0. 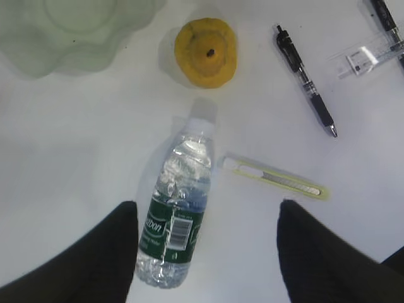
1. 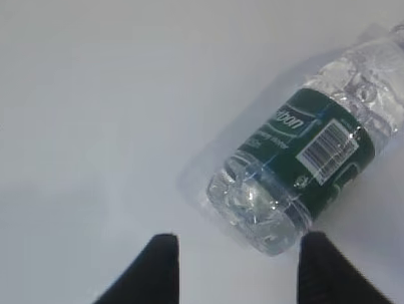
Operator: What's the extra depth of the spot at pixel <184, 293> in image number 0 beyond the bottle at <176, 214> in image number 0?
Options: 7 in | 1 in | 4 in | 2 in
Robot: 2 in
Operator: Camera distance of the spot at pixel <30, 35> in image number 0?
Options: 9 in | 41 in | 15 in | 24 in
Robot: 15 in
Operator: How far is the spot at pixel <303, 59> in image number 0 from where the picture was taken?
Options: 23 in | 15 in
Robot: 15 in
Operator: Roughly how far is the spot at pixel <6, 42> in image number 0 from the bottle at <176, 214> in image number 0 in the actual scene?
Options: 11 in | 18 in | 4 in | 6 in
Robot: 11 in
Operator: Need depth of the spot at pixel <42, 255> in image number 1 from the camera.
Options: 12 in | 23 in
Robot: 12 in
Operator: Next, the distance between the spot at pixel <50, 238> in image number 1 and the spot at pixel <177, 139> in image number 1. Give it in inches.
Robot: 4 in.
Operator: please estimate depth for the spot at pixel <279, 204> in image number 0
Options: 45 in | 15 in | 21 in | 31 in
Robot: 15 in
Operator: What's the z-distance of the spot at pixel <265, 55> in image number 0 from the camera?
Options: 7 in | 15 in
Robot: 15 in
